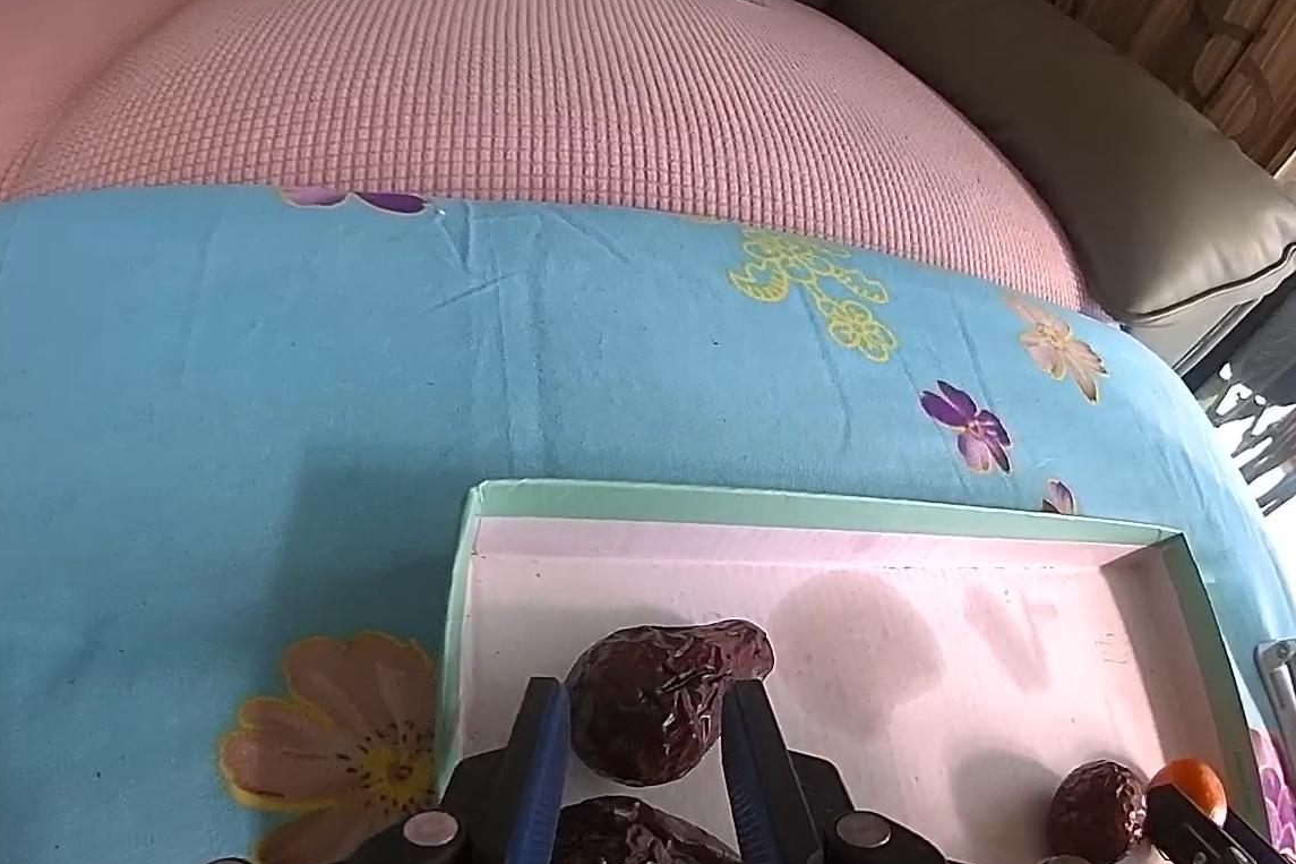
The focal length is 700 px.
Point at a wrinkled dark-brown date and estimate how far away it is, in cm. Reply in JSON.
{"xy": [655, 700], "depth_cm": 13.3}
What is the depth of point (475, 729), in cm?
15.1
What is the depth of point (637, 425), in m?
0.213
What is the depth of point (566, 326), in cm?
22.6
